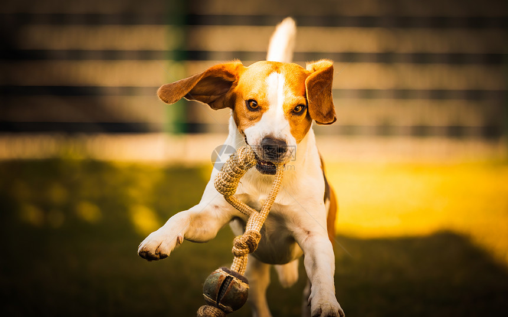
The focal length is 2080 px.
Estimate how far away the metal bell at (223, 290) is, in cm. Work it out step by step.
Edges: (205, 279), (246, 300)
Actual span ≈ 6.1 cm
Span in pixels = √((246 − 205)² + (300 − 279)²) = 46 px
Distance from the camera = focal length × actual span ÷ span in pixels = 2080 × 6.1 ÷ 46 = 275.8 cm
